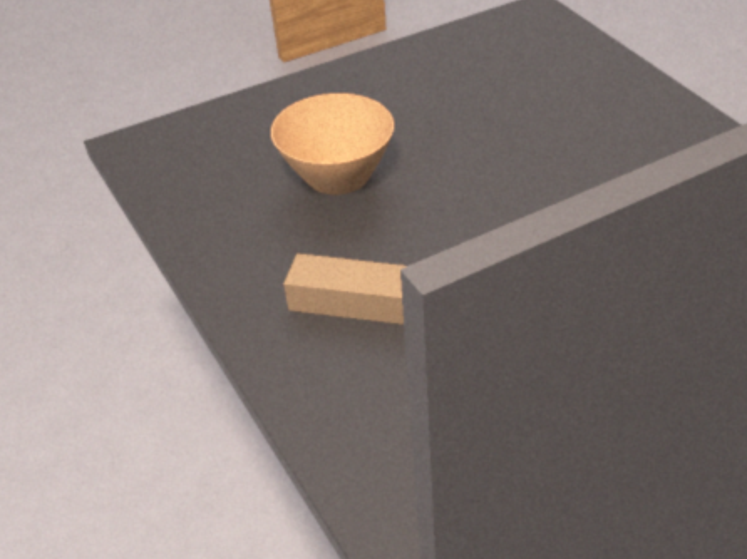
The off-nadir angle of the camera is 48 deg.
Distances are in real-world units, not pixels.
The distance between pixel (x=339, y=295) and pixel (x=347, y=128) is 33 centimeters.
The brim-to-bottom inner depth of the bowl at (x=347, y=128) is 8 centimeters.
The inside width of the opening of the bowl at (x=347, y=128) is 16 centimeters.
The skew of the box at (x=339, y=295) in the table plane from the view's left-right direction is 14 deg.
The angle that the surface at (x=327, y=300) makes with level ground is 90 deg.
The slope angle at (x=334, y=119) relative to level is 64 deg.
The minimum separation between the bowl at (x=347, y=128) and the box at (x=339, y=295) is 14 centimeters.
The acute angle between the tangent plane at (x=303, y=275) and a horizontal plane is 0 deg.
